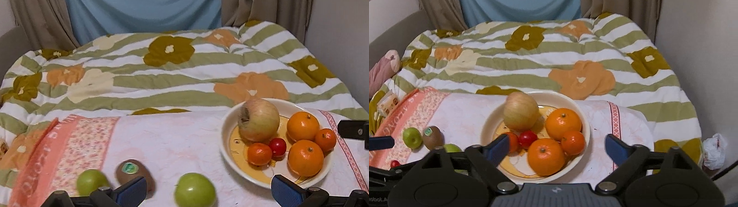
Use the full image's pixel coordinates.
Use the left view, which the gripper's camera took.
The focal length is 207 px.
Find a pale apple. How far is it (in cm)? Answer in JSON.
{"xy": [258, 119], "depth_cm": 31.0}
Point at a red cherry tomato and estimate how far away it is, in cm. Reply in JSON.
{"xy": [277, 146], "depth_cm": 31.4}
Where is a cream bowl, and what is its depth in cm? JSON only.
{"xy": [229, 119], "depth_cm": 36.1}
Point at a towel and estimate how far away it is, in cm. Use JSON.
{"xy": [170, 144], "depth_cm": 36.2}
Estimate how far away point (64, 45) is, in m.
1.17
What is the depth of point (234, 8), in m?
1.15
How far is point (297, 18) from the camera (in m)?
1.23
